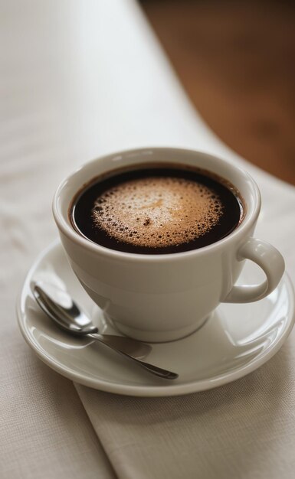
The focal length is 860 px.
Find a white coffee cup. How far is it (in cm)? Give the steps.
Position in the image: (168, 276)
Edge pixels: (62, 242), (283, 272)
Span in pixels = √((283 − 62)² + (272 − 242)²) = 223 px
True span ≈ 10.3 cm
Depth = focal length × true span / span in pixels = 860 × 10.3 / 223 = 39.7 cm
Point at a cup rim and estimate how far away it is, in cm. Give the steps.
Position in the image: (152, 256)
Edge pixels: (54, 216), (259, 207)
Span in pixels = √((259 − 54)² + (216 − 207)²) = 205 px
True span ≈ 9.4 cm
Depth = focal length × true span / span in pixels = 860 × 9.4 / 205 = 39.4 cm
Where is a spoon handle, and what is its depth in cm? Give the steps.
Position in the image: (136, 360)
Edge pixels: (88, 334), (175, 379)
Span in pixels = √((175 − 88)² + (379 − 334)²) = 98 px
True span ≈ 4.4 cm
Depth = focal length × true span / span in pixels = 860 × 4.4 / 98 = 38.6 cm
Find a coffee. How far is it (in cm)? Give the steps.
Position in the image: (157, 210)
Edge pixels: (70, 213), (241, 206)
Span in pixels = √((241 − 70)² + (213 − 206)²) = 171 px
True span ≈ 8.8 cm
Depth = focal length × true span / span in pixels = 860 × 8.8 / 171 = 44.3 cm
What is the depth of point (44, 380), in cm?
40.5
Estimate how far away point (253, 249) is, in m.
0.399
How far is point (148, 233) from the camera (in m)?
0.424
